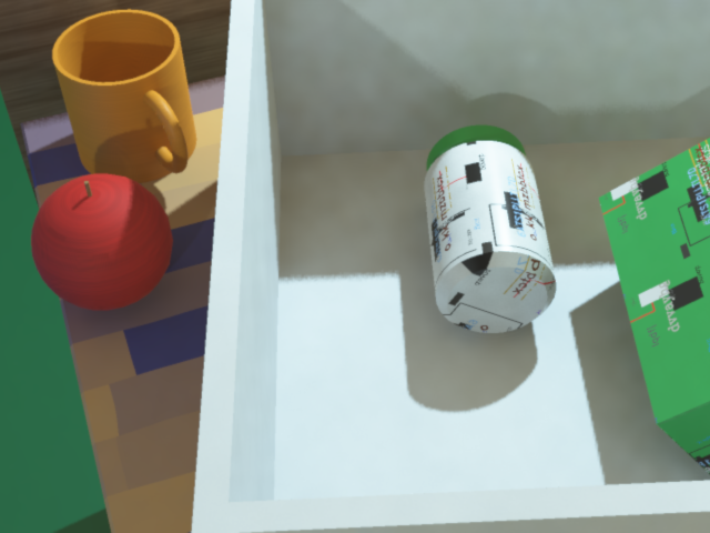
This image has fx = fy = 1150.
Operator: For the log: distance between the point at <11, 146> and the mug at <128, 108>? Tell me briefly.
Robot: About 43.6 inches, straight-line.
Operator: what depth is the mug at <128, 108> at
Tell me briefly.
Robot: It's 28.8 inches away.
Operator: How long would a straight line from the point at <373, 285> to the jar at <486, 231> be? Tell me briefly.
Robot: roughly 3.8 inches
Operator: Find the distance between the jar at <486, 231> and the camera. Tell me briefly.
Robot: I'd estimate 25.0 inches.
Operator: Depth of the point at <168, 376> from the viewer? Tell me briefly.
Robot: Maybe 26.1 inches.
